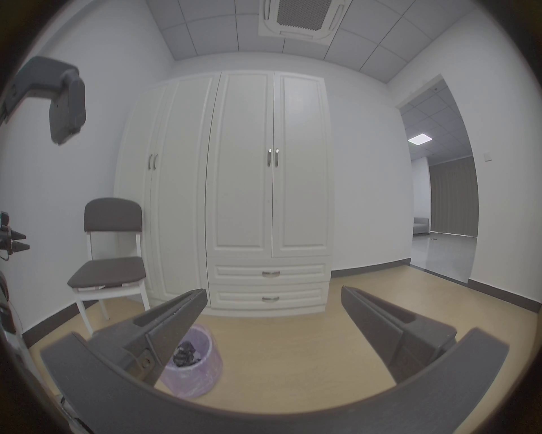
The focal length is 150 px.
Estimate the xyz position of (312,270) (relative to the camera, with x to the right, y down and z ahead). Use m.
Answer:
(0.266, 0.336, 0.887)

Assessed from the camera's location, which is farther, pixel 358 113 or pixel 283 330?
pixel 358 113

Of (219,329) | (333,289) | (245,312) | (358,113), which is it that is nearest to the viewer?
(219,329)

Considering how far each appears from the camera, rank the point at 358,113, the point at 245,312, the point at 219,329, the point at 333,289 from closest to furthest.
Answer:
the point at 219,329 → the point at 245,312 → the point at 333,289 → the point at 358,113

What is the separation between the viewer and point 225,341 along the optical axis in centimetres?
64.6

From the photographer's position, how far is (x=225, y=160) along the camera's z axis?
0.818m

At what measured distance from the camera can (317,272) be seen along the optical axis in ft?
2.922

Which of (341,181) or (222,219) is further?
(341,181)

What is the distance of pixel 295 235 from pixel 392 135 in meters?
2.044

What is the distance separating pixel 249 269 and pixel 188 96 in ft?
4.159

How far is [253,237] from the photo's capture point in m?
0.851

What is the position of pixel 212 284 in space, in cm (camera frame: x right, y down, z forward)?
(-36.8, 42.2, 84.1)

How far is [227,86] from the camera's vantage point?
0.791 m

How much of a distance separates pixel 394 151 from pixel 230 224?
2205 mm

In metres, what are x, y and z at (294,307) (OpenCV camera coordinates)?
(0.159, 0.605, 0.890)

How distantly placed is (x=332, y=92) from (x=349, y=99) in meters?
0.240

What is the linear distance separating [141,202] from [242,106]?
0.930m

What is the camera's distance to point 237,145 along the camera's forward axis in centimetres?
82.0

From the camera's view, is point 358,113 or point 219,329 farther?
point 358,113

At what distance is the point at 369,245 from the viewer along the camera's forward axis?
1.516 metres

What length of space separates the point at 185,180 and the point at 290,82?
100.1 cm

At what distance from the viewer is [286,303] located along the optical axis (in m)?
0.883

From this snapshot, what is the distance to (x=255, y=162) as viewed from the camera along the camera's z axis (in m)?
0.834
